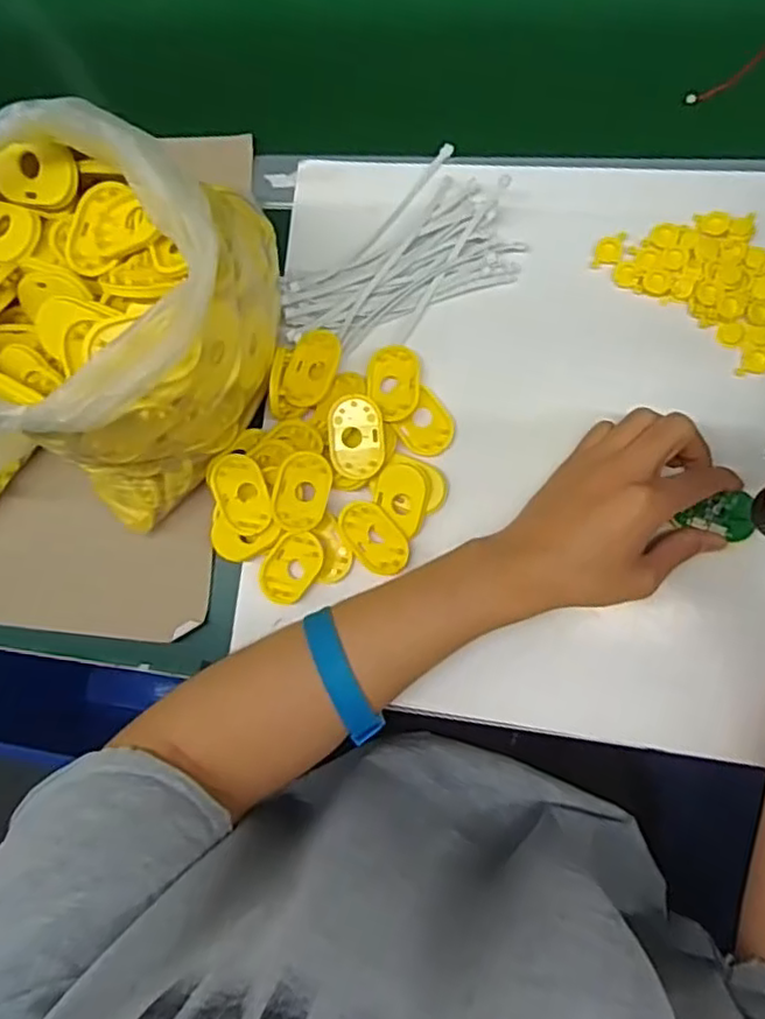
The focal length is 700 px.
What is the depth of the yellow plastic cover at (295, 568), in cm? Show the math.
Edges: (290, 533), (290, 604)
True size ~ 5.0 cm
Apparent size = 604 - 533 = 71 px
Depth = focal length * true size / apparent size = 700 * 5.0 / 71 = 49.3 cm
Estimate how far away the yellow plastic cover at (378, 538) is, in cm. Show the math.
Edges: (345, 505), (401, 571)
True size ~ 5.9 cm
Apparent size = sqrt((401 - 345)**2 + (571 - 505)**2) = 87 px
Depth = focal length * true size / apparent size = 700 * 5.9 / 87 = 47.5 cm
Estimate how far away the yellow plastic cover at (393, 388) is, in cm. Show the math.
Edges: (393, 345), (393, 423)
True size ~ 5.4 cm
Apparent size = 423 - 345 = 78 px
Depth = focal length * true size / apparent size = 700 * 5.4 / 78 = 48.5 cm
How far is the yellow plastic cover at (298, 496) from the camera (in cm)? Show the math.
Edges: (301, 451), (301, 532)
True size ~ 5.4 cm
Apparent size = 532 - 451 = 81 px
Depth = focal length * true size / apparent size = 700 * 5.4 / 81 = 46.7 cm
